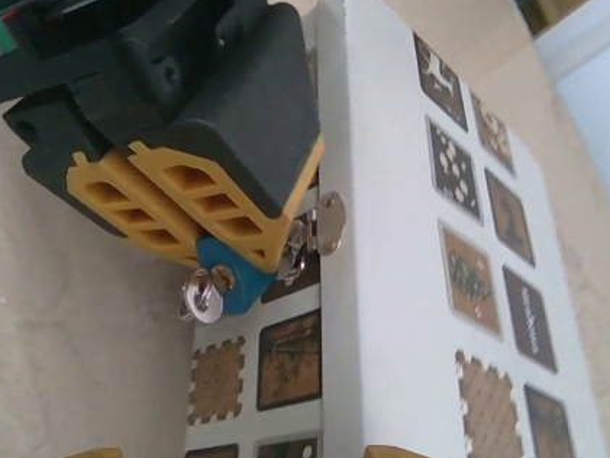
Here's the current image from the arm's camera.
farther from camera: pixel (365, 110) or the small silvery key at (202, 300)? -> pixel (365, 110)
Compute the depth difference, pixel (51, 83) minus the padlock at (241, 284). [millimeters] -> -54
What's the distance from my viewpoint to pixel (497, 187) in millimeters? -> 282
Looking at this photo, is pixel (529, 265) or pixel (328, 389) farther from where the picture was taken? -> pixel (529, 265)
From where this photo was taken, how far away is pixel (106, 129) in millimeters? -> 118
